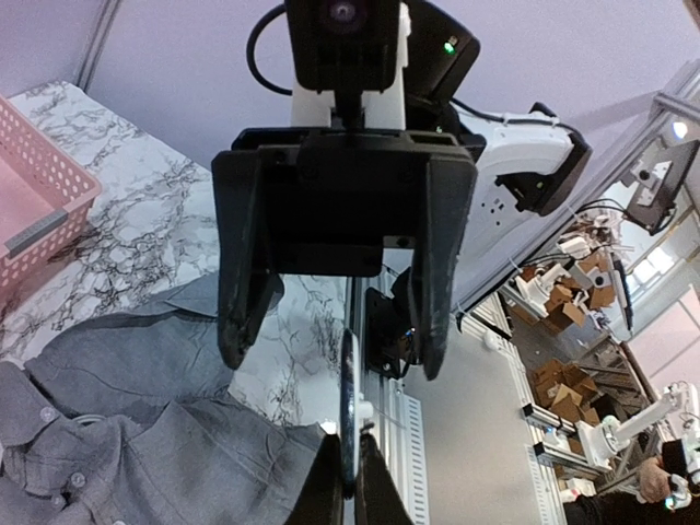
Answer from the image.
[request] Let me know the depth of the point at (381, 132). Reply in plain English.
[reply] The depth is 6.2 in.
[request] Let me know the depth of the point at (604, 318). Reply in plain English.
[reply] The depth is 156.0 in.
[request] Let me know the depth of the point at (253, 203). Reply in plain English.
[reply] The depth is 5.1 in.
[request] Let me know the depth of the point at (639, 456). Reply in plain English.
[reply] The depth is 85.3 in.
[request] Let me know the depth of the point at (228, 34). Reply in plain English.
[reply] The depth is 22.3 in.
